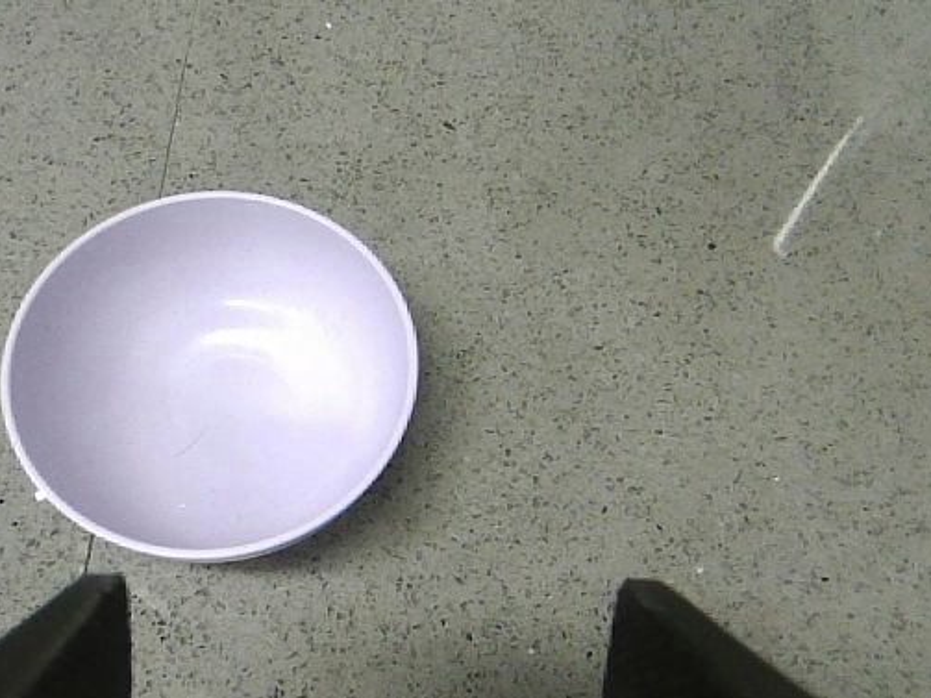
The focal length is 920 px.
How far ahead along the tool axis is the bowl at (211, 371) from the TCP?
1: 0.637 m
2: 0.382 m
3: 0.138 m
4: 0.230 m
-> 4: 0.230 m
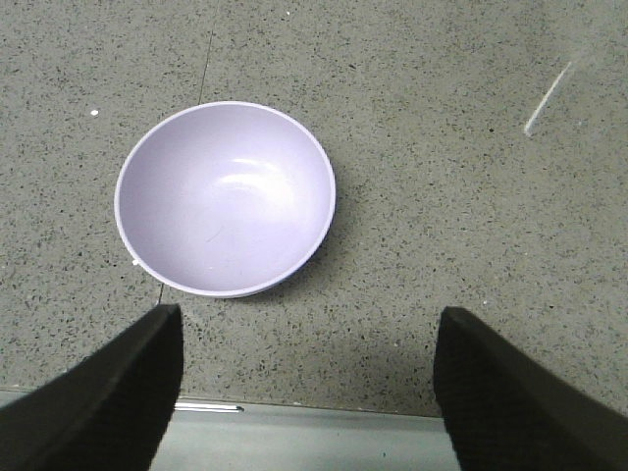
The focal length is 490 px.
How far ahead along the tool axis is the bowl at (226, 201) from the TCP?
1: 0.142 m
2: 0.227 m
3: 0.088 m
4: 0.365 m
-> 2: 0.227 m
